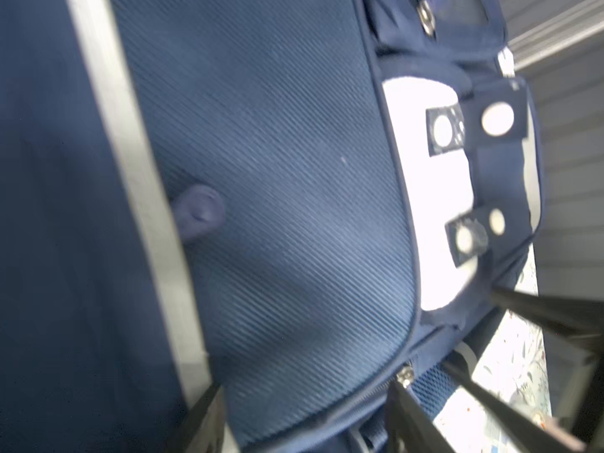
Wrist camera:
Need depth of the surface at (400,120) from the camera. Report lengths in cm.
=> 14.0 cm
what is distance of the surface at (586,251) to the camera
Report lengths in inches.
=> 19.3 in
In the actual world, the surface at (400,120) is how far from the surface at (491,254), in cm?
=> 10.7 cm
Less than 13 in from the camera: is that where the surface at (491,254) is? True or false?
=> true
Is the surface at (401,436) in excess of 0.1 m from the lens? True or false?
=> false
